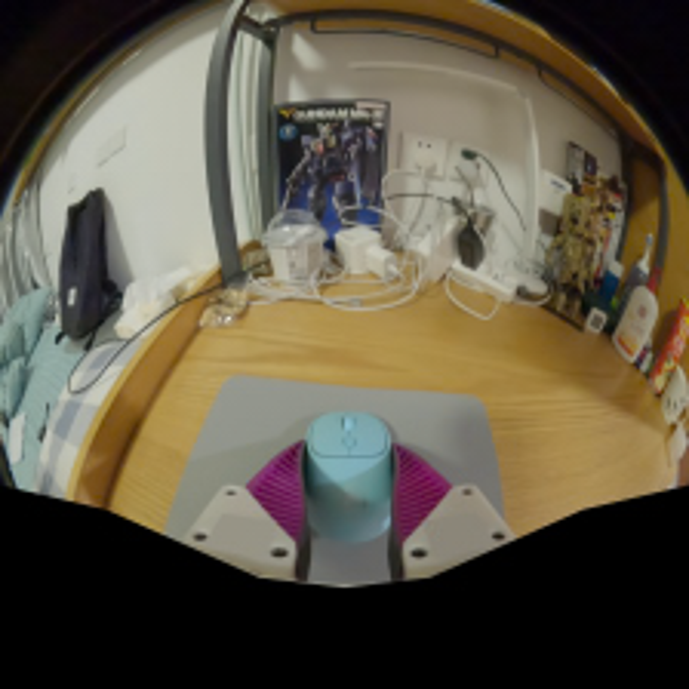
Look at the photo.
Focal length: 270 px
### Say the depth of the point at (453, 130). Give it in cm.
35.2 centimeters

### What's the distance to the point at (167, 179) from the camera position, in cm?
46.0 centimeters

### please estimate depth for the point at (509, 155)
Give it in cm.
35.4 centimeters

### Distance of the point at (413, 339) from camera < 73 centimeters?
Yes

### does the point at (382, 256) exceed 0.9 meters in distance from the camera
No

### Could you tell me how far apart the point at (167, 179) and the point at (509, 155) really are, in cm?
78.1 centimeters

